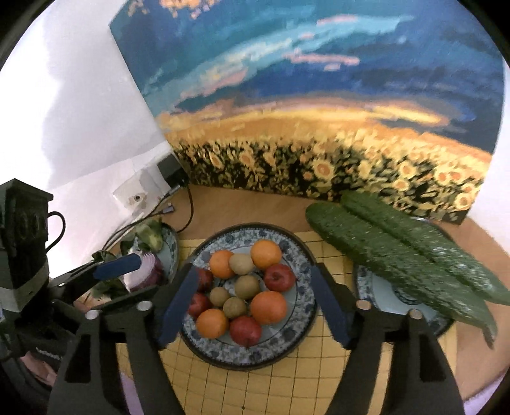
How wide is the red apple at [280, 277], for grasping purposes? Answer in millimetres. 29 mm
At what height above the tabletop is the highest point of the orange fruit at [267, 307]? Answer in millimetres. 39 mm
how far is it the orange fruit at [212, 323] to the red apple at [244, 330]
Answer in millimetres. 36 mm
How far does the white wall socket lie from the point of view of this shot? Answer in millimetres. 360 mm
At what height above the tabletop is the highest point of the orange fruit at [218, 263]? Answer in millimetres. 38 mm
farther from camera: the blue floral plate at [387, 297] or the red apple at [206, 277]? The red apple
